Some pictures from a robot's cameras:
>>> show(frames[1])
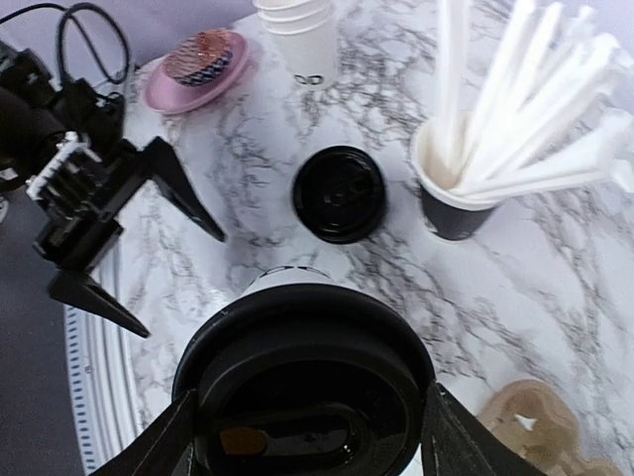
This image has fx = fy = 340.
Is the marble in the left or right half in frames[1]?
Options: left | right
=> right
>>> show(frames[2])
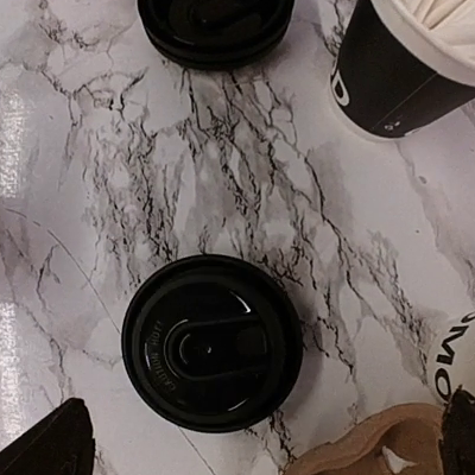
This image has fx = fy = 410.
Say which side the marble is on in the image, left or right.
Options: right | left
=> left
